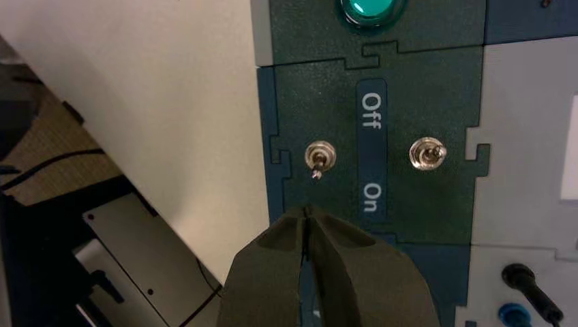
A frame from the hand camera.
[request] Tell me how far into the scene the bottom switch at (320,157) sits, measured from the camera.
[reply] 163 mm.
[request] Do you know how wide the bottom switch at (320,157) is?
[reply] 18 mm.
[request] what's the real distance the bottom switch at (320,157) to the strip at (373,150)
[reply] 29 mm.
